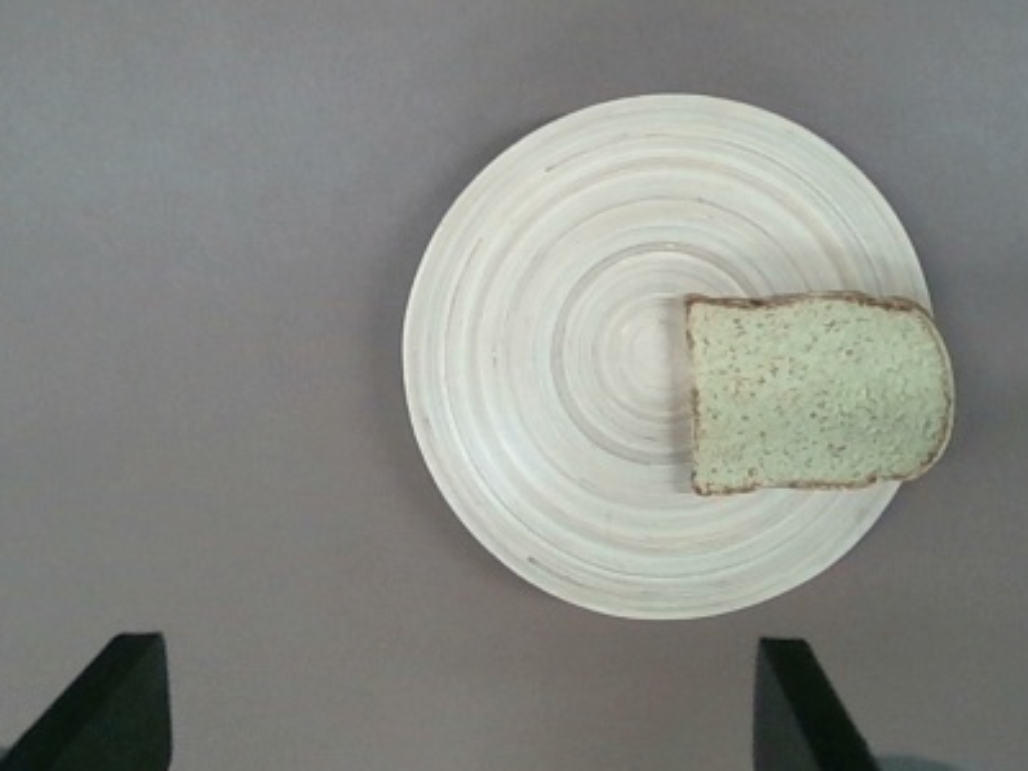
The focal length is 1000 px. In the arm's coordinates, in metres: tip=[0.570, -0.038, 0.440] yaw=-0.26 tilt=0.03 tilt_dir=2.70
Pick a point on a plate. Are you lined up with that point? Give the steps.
Plate: at (543, 327)
Spot straight below the gripper: (528, 364)
Gap right in the image ≈ 0.009 m
Gap up in the image ≈ 0.021 m
Image right, in the arm's axes = (cos(yaw), sin(yaw)) = (cos(-0.26), sin(-0.26)) = (0.966, -0.257)
Image up, in the arm's axes = (-sin(yaw), cos(yaw)) = (0.257, 0.966)
Move = gap right · image right + gap up · image up = 0.009 · (0.966, -0.257) + 0.021 · (0.257, 0.966) = (0.014, 0.018) m
New position = tip + move = (0.570, -0.038) + (0.014, 0.018) = (0.584, -0.020) m
Distance to move = √(0.014² + 0.018²) = 0.023 m
Lined up (within 0.02 m)? 0.023 ≥ 0.02, so no
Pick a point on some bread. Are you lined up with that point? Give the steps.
Bread: at (821, 391)
Spot straight below the gripper: (528, 364)
Gap right in the image ≈ 0.164 m
Gap up in the image ≈ -0.014 m
Image right, in the arm's axes = (cos(yaw), sin(yaw)) = (cos(-0.26), sin(-0.26)) = (0.966, -0.257)
Image up, in the arm's axes = (-sin(yaw), cos(yaw)) = (0.257, 0.966)
Move = gap right · image right + gap up · image up = 0.164 · (0.966, -0.257) + (-0.014) · (0.257, 0.966) = (0.155, -0.056) m
New position = tip + move = (0.570, -0.038) + (0.155, -0.056) = (0.725, -0.094) m
Distance to move = √(0.155² + (-0.056)²) = 0.165 m
Lined up (within 0.02 m)? 0.165 ≥ 0.02, so no
